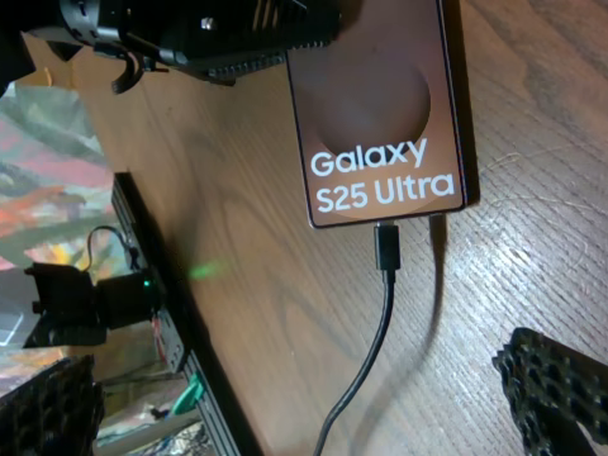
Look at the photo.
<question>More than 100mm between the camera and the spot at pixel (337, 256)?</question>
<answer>yep</answer>
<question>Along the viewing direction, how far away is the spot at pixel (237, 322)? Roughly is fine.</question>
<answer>~402mm</answer>
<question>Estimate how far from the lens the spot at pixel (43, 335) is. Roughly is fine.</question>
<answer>~398mm</answer>
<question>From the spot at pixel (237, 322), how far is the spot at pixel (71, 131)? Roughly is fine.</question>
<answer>~758mm</answer>
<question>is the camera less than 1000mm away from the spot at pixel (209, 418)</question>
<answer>yep</answer>
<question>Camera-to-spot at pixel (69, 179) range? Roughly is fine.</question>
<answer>~998mm</answer>
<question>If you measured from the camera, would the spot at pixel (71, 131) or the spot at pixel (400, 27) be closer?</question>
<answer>the spot at pixel (400, 27)</answer>
